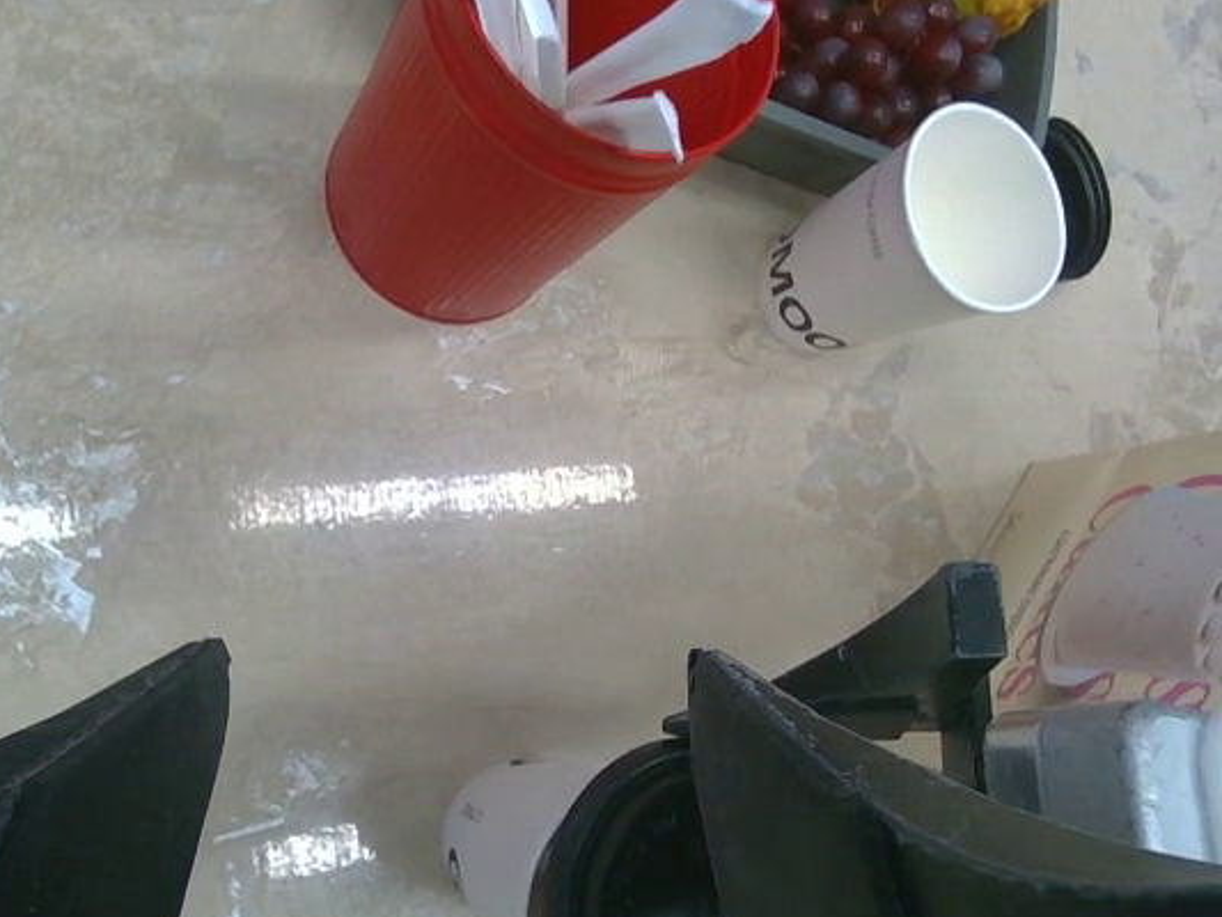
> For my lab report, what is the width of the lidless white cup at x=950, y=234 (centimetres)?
about 7.2 centimetres
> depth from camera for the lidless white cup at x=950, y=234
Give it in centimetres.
about 37.7 centimetres
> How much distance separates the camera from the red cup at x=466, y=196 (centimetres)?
about 28.4 centimetres
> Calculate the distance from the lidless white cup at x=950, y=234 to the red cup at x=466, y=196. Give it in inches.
about 8.8 inches
